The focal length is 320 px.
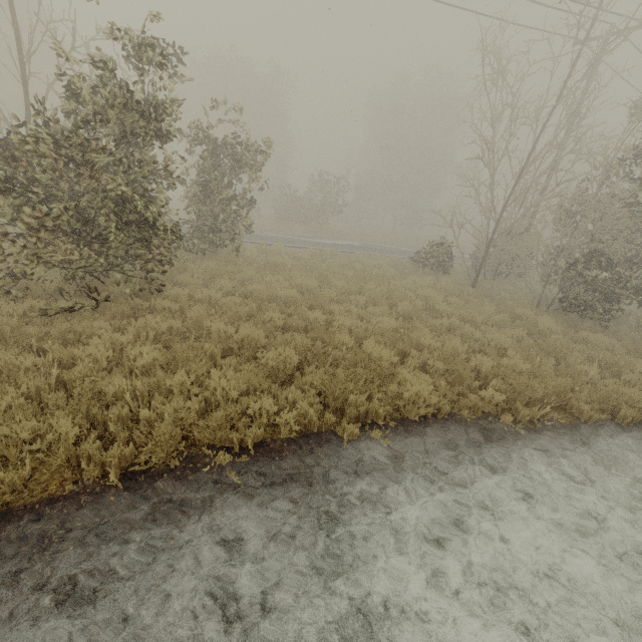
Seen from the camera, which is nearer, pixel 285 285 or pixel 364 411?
pixel 364 411

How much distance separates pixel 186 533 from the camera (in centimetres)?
329

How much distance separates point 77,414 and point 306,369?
3.38 m

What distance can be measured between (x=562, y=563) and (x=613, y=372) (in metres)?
6.49

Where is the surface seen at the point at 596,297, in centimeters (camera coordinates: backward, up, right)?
(-1152, 85, 988)

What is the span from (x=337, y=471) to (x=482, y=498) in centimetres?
200

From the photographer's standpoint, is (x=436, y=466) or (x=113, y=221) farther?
(x=113, y=221)

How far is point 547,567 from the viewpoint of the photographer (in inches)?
144

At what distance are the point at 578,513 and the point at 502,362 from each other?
330cm

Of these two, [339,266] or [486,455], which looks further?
[339,266]

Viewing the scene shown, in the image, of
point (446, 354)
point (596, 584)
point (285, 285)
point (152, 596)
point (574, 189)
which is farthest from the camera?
point (574, 189)

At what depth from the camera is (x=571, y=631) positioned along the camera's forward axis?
10.3ft

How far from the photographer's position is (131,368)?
5234mm

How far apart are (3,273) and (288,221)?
26131 mm

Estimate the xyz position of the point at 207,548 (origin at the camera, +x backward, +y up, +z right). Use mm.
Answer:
(-3195, -2262, -1133)

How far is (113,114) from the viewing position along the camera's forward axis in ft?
16.9

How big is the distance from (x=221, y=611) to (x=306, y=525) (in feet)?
3.57

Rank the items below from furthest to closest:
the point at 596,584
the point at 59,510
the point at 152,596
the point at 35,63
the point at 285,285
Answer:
the point at 35,63 → the point at 285,285 → the point at 596,584 → the point at 59,510 → the point at 152,596

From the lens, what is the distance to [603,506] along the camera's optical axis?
457cm

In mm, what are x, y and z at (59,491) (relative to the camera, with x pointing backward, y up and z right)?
(-3396, -1799, -2765)

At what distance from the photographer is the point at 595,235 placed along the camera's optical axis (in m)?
11.0

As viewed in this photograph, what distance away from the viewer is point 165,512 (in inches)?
134
